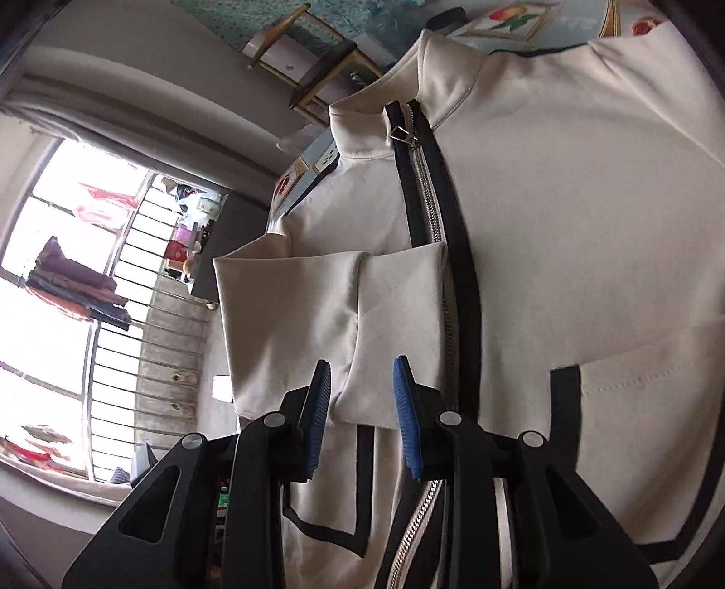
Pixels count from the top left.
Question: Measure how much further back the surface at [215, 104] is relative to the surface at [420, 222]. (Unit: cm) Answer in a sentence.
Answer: It's 88.2 centimetres farther away.

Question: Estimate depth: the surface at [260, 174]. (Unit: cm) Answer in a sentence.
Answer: I'd estimate 150.8 centimetres.

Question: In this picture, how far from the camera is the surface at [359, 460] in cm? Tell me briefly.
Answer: Close to 16.3 centimetres.

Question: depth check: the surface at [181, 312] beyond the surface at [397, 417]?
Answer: yes

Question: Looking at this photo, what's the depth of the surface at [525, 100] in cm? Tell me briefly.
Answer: Close to 13.4 centimetres.

